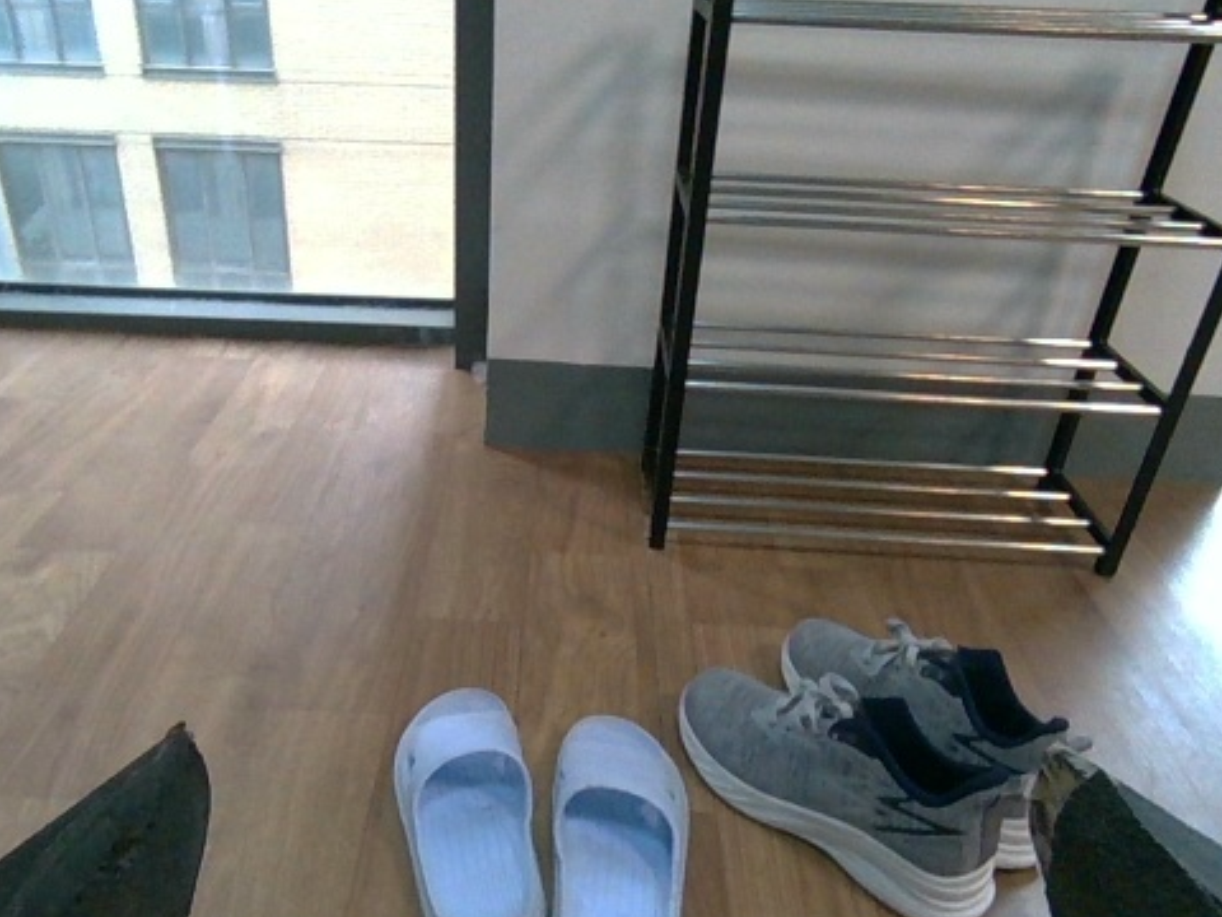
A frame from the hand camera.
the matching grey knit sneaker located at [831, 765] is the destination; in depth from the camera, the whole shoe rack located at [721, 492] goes closer
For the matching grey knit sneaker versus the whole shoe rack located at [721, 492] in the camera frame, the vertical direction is down.
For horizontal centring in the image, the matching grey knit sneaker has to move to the left.
